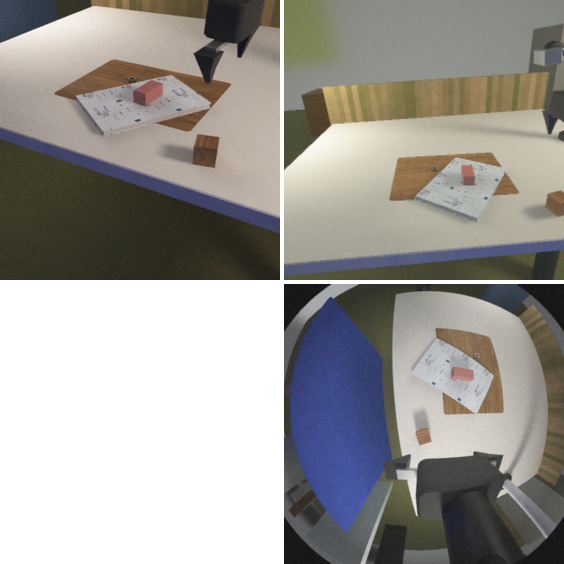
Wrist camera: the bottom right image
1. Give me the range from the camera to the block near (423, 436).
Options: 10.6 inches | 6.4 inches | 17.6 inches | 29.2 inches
10.6 inches
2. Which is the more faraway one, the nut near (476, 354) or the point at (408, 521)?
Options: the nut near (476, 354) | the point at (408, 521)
the point at (408, 521)
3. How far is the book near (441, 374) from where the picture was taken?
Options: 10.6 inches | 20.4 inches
10.6 inches
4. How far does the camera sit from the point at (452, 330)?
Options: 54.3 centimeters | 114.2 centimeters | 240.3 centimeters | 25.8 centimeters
25.8 centimeters
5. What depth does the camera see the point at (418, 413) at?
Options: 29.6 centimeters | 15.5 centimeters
29.6 centimeters
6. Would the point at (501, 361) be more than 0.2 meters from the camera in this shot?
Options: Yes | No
Yes
